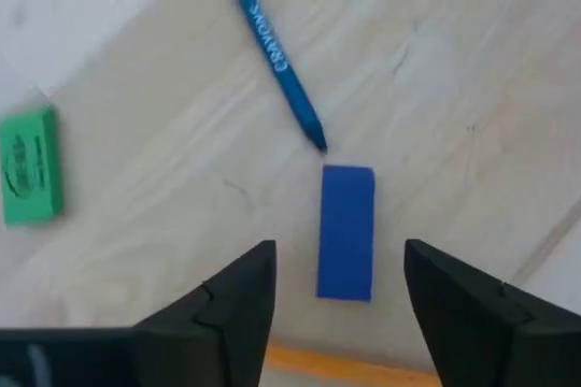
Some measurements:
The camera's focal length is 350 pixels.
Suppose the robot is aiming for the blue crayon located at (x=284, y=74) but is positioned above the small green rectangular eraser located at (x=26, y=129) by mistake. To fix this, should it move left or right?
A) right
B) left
A) right
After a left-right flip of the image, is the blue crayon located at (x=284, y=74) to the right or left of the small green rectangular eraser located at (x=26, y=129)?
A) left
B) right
A) left
